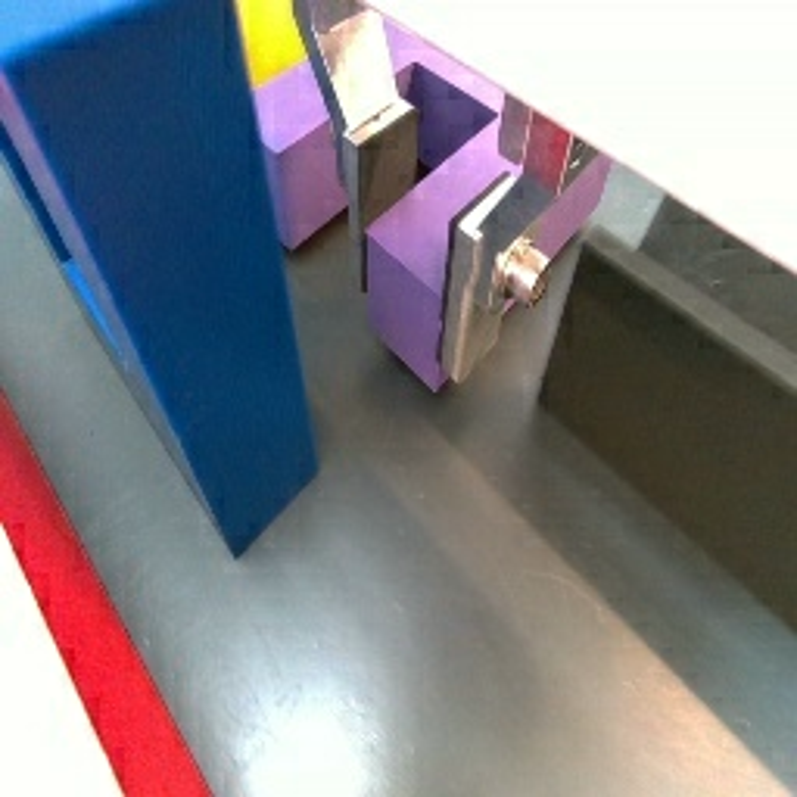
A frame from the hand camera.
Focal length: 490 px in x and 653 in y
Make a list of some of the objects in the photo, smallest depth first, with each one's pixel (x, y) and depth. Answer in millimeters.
blue block: [135, 129], 66 mm
yellow block: [272, 42], 236 mm

